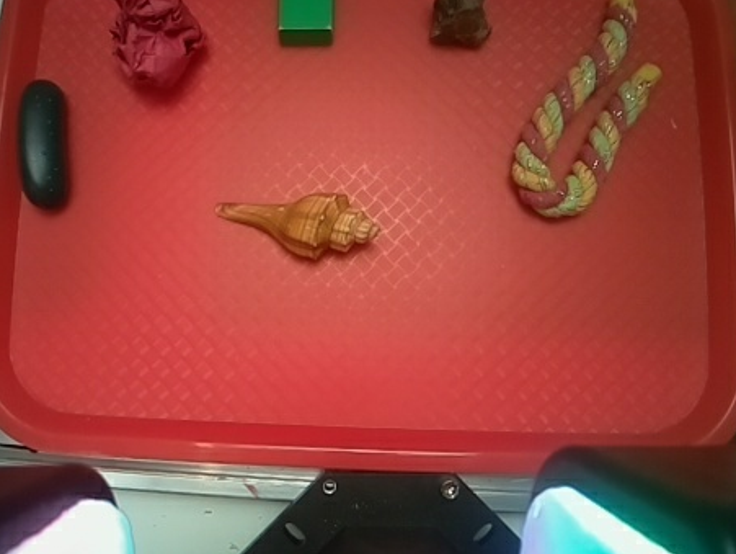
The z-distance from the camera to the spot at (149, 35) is 269mm.
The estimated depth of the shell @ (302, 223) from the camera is 269mm.
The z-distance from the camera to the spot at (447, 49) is 313mm.
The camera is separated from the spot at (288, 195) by 295mm.
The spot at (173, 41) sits 277mm from the camera.
